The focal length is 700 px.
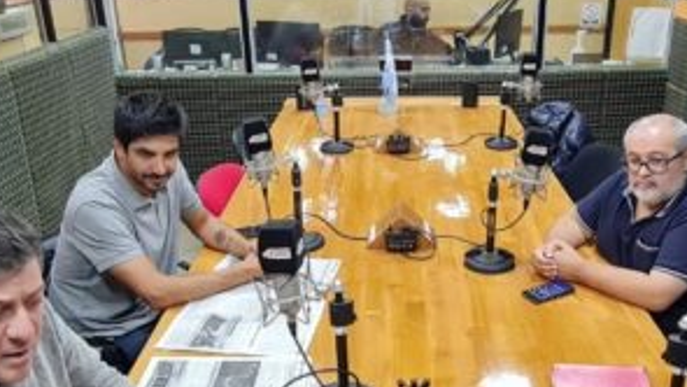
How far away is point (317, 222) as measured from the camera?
111 inches

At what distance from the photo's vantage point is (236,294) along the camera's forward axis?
2.22 m

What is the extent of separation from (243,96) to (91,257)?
138 inches

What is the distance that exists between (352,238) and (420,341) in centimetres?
78

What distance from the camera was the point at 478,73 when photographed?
5804 mm

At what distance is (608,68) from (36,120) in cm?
432

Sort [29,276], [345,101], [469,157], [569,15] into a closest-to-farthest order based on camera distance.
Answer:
[29,276]
[469,157]
[345,101]
[569,15]

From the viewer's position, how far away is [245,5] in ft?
19.2

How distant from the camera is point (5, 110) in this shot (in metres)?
3.92

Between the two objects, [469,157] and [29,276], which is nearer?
[29,276]

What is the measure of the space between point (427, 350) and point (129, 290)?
41.8 inches

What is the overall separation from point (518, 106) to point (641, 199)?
3370 millimetres

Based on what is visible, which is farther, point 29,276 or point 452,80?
point 452,80

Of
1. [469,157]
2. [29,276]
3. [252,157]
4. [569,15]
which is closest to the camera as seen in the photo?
[29,276]

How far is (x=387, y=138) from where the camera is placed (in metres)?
3.78

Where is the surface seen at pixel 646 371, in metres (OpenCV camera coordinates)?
(0.80, 0.47, 1.75)

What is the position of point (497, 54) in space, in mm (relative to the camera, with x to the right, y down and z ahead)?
(1337, -1174, 5946)

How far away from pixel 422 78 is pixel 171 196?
344 centimetres

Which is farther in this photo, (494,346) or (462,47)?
(462,47)

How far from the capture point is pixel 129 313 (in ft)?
8.38

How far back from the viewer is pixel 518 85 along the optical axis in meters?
5.02

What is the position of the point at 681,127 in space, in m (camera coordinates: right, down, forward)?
(1.14, -0.22, 2.27)

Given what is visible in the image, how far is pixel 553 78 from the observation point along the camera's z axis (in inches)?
224
